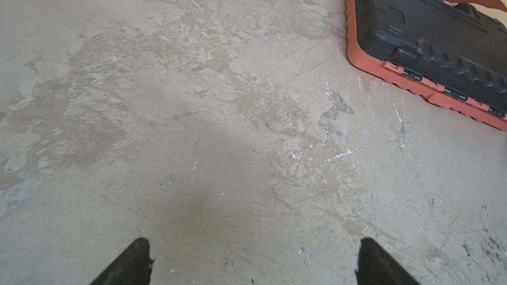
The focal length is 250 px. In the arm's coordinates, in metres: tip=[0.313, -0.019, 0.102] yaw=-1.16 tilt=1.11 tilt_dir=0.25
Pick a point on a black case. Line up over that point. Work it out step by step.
Black case: pixel (441, 52)
Spot straight below the gripper: (208, 278)
Offset right in the picture: about 0.243 m
Offset up in the picture: about 0.209 m
Picture right, in the arm's axes = (cos(yaw), sin(yaw)) = (cos(-1.16), sin(-1.16)) = (0.399, -0.917)
Picture up, in the arm's axes = (-sin(yaw), cos(yaw)) = (0.917, 0.399)
Move = offset right * picture right + offset up * picture up = 0.243 * (0.399, -0.917) + 0.209 * (0.917, 0.399) = (0.289, -0.139) m
Target = tip + move = (0.313, -0.019) + (0.289, -0.139) = (0.602, -0.158) m
Length of the move = sqrt(0.289^2 + (-0.139)^2) = 0.321 m
Lined up before the move (within 0.02 m)? 0.321 >= 0.02, so no
